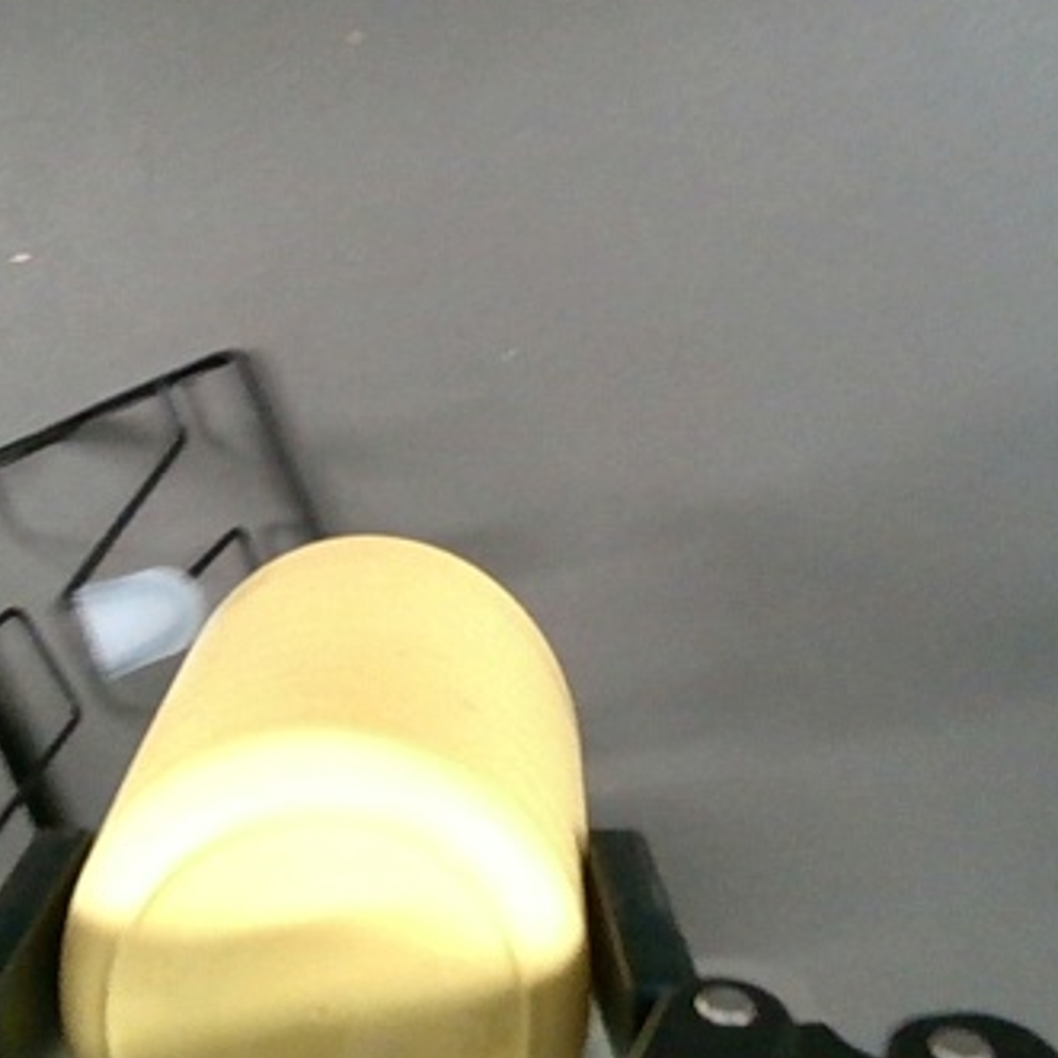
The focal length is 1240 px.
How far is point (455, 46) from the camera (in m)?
0.387
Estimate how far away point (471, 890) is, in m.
0.131
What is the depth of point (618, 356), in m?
0.397
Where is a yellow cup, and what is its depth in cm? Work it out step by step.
Location: (327, 957)
Edge pixels: (81, 883), (580, 883)
Span in the image = 580 - 81 = 499 px
Real span ≈ 5.5 cm
Distance = focal length × real span / span in the image = 1240 × 5.5 / 499 = 13.7 cm
